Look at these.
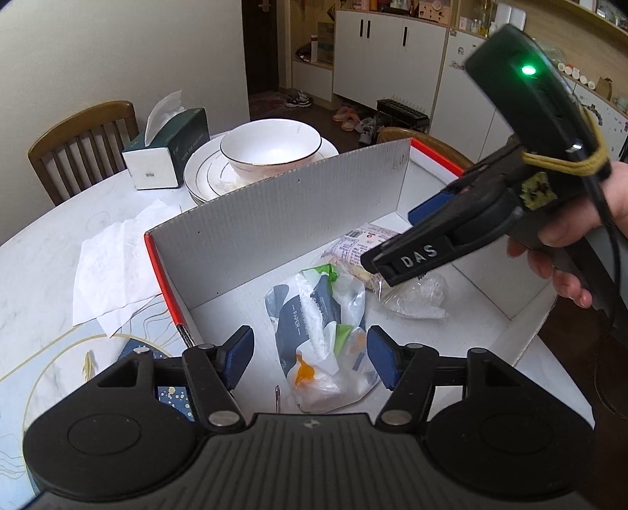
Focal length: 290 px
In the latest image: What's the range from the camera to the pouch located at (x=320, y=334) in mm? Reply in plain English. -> Seen from the camera, the pouch located at (x=320, y=334) lies at a depth of 194 millimetres.
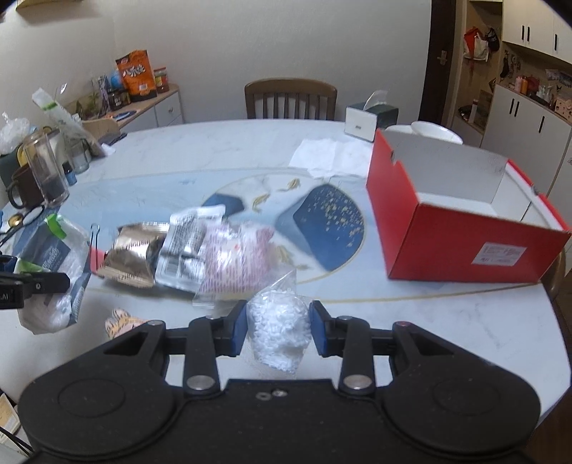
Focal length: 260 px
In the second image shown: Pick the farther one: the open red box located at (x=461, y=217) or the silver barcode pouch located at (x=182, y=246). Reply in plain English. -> Of the two, the open red box located at (x=461, y=217) and the silver barcode pouch located at (x=182, y=246), the farther is the silver barcode pouch.
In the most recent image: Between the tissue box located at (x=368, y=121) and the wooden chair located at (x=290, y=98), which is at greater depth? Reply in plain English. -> Of the pair the tissue box located at (x=368, y=121) and the wooden chair located at (x=290, y=98), the one farther out is the wooden chair.
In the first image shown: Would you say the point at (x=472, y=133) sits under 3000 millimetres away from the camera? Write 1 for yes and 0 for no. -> 1
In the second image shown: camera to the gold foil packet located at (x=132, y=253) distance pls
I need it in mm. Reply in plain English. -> Measured from the camera, the gold foil packet located at (x=132, y=253) is 274 millimetres away.
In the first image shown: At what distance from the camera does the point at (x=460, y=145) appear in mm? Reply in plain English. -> The photo places the point at (x=460, y=145) at a depth of 1600 millimetres.
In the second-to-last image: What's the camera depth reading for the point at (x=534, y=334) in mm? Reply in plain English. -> Looking through the camera, the point at (x=534, y=334) is about 134 millimetres away.
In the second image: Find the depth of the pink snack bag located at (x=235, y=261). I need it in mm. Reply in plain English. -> The pink snack bag located at (x=235, y=261) lies at roughly 236 millimetres from the camera.
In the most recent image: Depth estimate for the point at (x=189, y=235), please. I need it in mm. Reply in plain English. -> In camera coordinates, the point at (x=189, y=235) has a depth of 283 millimetres.
